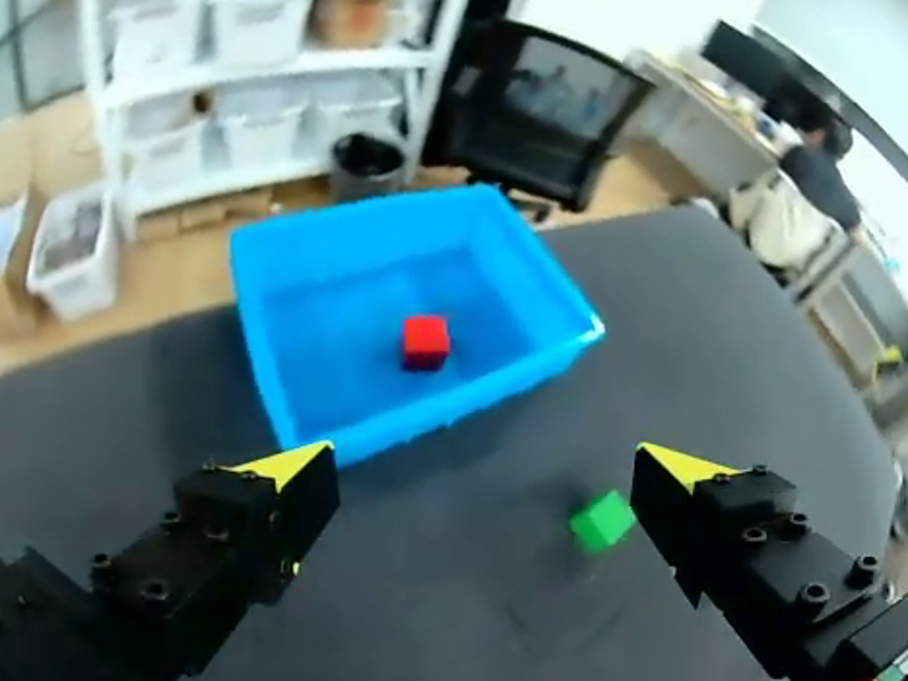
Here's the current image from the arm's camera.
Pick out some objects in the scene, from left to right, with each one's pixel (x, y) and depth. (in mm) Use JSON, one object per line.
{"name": "cardboard box", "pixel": [158, 226], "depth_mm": 1050}
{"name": "white plastic bin", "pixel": [162, 136], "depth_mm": 850}
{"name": "white plastic bin", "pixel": [260, 123], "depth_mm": 1058}
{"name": "blue plastic bin", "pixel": [324, 297], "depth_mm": 314}
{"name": "white plastic bin", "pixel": [361, 101], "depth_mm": 1317}
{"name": "black trash can", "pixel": [363, 165], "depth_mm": 1340}
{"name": "red cube", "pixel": [425, 340], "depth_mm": 285}
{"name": "black office chair", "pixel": [538, 115], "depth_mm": 1037}
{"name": "green cube", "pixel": [606, 520], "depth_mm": 239}
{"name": "black computer monitor", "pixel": [742, 57], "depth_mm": 2045}

